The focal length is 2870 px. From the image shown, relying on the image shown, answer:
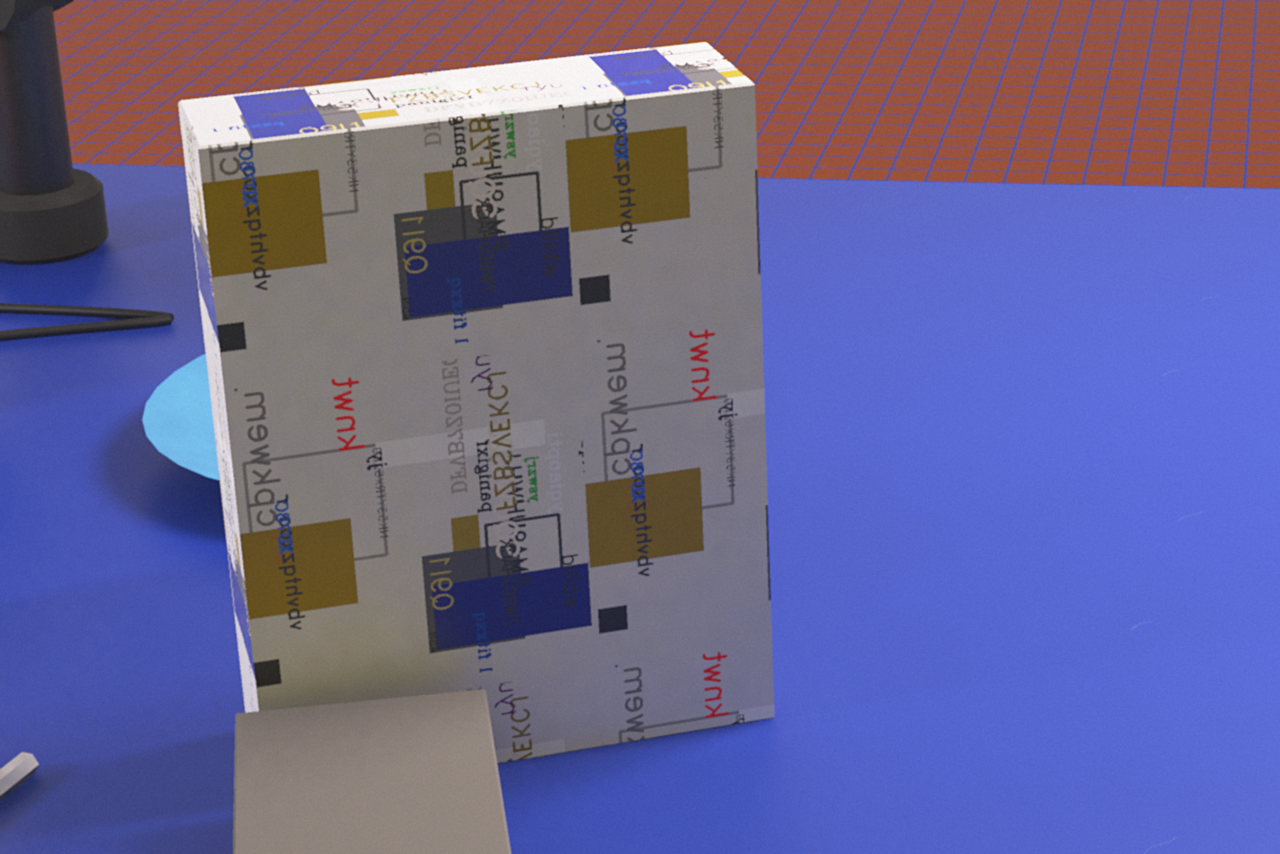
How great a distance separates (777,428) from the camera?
125.5 centimetres

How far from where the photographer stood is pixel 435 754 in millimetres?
913

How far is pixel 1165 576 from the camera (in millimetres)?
1099

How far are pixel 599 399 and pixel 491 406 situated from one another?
36mm

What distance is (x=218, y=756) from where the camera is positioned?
1.001 meters

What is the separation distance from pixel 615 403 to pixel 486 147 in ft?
0.328

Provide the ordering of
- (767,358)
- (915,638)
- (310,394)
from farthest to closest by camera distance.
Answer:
1. (767,358)
2. (915,638)
3. (310,394)

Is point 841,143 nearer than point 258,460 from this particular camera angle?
No

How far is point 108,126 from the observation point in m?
4.450

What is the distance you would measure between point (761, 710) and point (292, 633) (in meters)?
0.170

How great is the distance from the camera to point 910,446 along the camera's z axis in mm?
1229

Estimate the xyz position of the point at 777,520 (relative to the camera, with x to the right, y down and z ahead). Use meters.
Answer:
(0.056, 0.038, 1.164)

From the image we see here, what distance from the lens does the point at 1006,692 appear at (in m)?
1.018

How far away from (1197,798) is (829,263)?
558 millimetres

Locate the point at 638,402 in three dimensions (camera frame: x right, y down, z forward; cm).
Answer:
(-0.1, -0.8, 95.0)

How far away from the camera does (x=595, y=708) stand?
988 millimetres

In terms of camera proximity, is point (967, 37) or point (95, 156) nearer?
point (95, 156)
